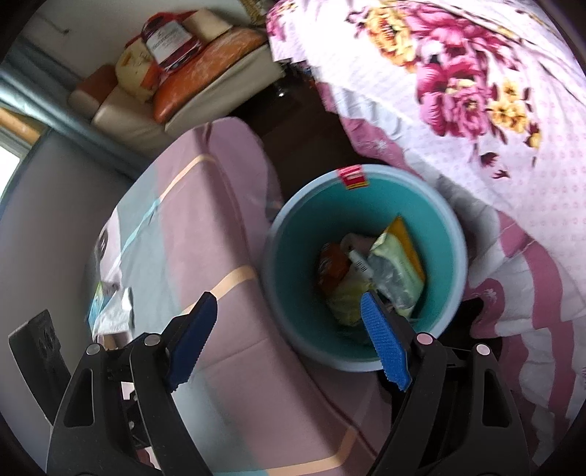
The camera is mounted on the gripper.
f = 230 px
### So how far away from us is the spot at 300,352 in this picture (m)?
0.218 meters.

### Of the two, the spot at 303,82 and the spot at 225,50, which is closest to the camera?
The spot at 225,50.

### is there a teal trash bin here
Yes.

### what is distance of the cloth-covered table located at 219,227 to the camera
Answer in m.
0.250 meters.

